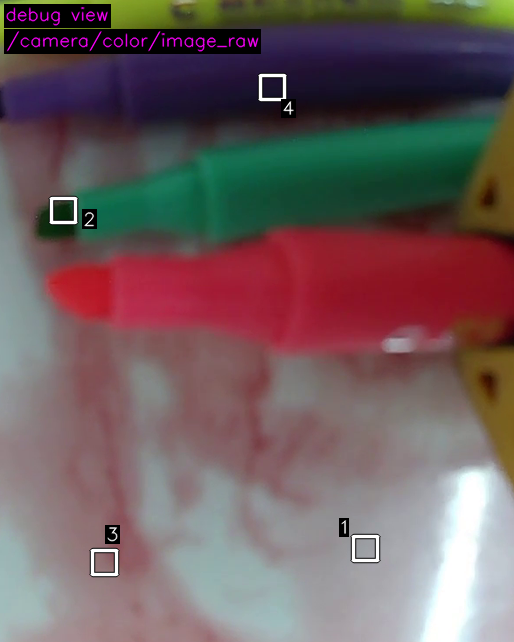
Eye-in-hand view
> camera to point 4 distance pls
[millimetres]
About 88 mm.
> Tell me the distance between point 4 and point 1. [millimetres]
About 81 mm.
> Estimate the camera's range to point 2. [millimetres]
About 84 mm.
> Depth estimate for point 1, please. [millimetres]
About 98 mm.
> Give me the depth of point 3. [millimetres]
About 89 mm.
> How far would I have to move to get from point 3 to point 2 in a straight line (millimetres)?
About 58 mm.
